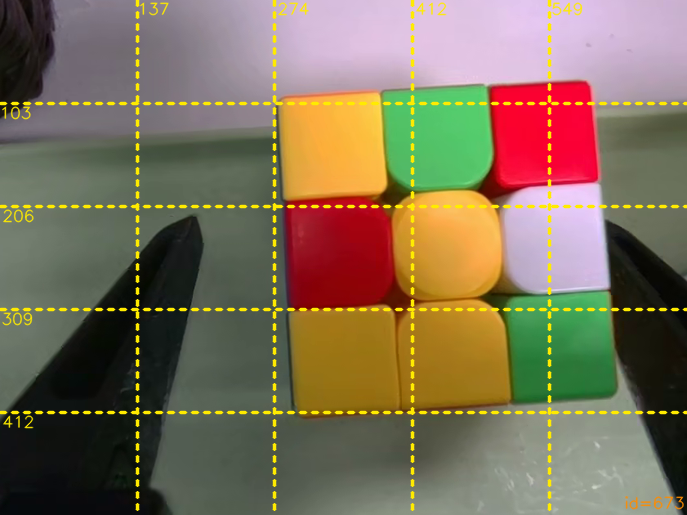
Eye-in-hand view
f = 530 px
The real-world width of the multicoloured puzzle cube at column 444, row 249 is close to 5.5 cm.
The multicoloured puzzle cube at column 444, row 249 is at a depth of 9.1 cm.
